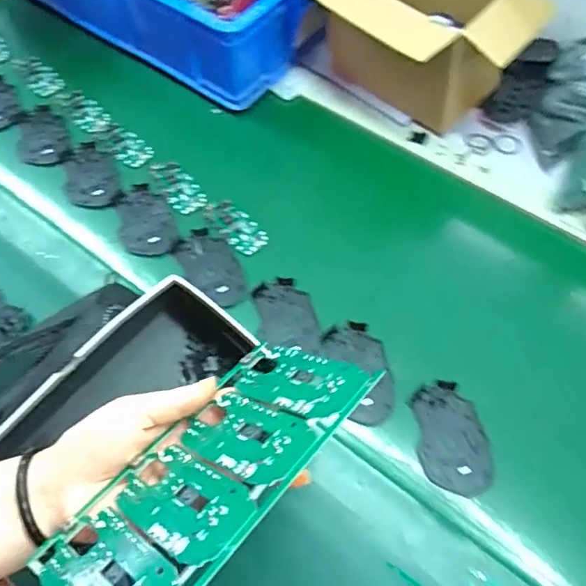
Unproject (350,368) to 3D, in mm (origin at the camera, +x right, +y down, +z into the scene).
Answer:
(35, 45, 317)

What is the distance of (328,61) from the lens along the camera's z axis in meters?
0.824

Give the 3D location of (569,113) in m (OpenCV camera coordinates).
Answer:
(0.372, -0.241, 0.722)

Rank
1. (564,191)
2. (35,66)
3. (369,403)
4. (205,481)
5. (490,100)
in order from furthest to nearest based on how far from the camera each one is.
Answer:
(35,66) → (490,100) → (564,191) → (369,403) → (205,481)

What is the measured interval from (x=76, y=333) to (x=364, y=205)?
40.3 centimetres

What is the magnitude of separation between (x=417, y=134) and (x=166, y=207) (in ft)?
1.219

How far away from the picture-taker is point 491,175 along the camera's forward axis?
73.2 cm

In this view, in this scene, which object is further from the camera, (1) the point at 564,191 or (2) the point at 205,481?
(1) the point at 564,191

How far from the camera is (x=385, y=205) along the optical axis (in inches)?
28.49

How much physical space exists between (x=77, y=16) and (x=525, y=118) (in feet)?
2.407

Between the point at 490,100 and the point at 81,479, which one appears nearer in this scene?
the point at 81,479

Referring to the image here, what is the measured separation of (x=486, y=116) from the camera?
2.500 ft

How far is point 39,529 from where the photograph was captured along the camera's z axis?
30.1cm

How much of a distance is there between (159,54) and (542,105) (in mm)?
568

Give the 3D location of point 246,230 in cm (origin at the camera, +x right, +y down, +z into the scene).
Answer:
(-6.1, -8.1, 69.2)

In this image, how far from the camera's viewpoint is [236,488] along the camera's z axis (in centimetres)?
26.9

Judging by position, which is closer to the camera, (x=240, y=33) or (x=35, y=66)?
(x=240, y=33)

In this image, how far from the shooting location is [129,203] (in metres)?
0.716

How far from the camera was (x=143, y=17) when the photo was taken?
2.525ft

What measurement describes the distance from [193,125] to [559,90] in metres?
0.519

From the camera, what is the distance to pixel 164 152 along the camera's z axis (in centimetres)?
79.5

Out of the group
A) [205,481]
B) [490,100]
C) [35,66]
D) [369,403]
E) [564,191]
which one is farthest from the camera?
[35,66]

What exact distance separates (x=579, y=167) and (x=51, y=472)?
0.685 metres
